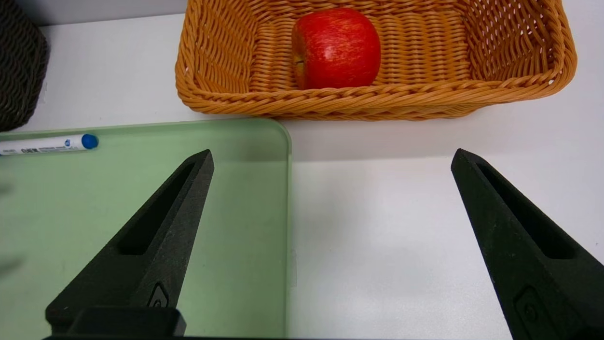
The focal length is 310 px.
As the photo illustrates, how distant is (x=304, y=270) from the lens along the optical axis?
0.272m

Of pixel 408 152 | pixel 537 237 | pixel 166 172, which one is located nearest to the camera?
pixel 537 237

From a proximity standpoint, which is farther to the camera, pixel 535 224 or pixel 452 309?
pixel 452 309

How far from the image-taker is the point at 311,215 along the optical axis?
0.947 ft

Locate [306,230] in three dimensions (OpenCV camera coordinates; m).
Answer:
(0.004, 0.055, 0.284)

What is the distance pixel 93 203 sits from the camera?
31.8 centimetres

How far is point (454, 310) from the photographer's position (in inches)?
9.70

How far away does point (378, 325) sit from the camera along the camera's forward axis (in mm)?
249

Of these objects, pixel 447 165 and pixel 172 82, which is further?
pixel 172 82

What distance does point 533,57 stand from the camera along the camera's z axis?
236 millimetres

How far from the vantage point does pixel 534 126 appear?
0.962 ft

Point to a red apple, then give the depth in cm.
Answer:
(336, 48), 24.4 cm

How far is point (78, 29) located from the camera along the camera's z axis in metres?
0.411

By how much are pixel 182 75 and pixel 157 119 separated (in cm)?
11.5

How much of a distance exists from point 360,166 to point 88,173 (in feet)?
0.935

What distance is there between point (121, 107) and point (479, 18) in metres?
0.391

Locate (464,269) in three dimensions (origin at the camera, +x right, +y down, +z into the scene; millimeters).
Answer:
(135, 82, 256)

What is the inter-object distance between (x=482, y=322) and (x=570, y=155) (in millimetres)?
171
